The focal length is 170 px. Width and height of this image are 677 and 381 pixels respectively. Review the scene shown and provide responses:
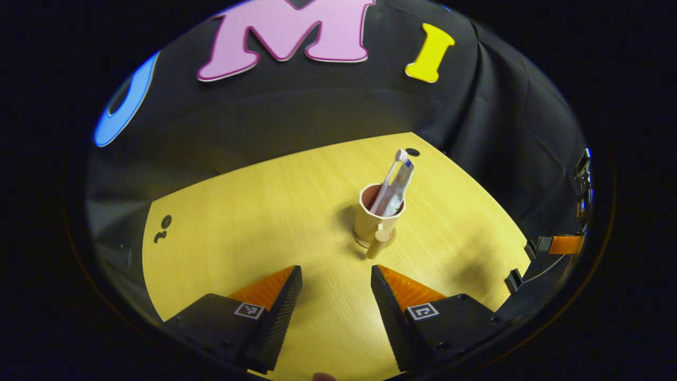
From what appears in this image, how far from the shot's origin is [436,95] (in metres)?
0.445

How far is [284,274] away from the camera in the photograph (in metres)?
0.122

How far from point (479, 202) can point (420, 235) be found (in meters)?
0.281

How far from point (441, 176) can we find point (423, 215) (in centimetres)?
19.8

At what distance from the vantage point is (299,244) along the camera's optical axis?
0.302 meters

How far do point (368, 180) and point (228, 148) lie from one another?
0.377 m

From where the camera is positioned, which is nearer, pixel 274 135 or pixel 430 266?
pixel 430 266

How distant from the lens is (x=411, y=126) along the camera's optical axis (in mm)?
569

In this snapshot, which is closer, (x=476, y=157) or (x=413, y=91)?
(x=413, y=91)

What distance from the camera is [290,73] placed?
0.832ft

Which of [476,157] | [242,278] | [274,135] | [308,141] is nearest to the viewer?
[242,278]

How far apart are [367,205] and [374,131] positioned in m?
0.362

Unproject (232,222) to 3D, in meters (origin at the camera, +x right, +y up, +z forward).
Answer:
(-0.234, -0.072, 0.321)

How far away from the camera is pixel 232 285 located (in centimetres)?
22.4

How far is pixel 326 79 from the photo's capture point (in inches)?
11.81

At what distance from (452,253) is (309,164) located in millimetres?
440

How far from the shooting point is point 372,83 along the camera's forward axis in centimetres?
34.8

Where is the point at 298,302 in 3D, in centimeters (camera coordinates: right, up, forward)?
(-6.6, -20.4, 22.1)

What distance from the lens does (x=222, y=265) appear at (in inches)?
9.76

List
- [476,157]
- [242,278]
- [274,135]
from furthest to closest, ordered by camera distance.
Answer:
[476,157], [274,135], [242,278]

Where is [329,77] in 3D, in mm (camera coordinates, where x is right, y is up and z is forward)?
(-20, 298, 297)

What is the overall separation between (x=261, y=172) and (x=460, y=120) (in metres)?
0.919
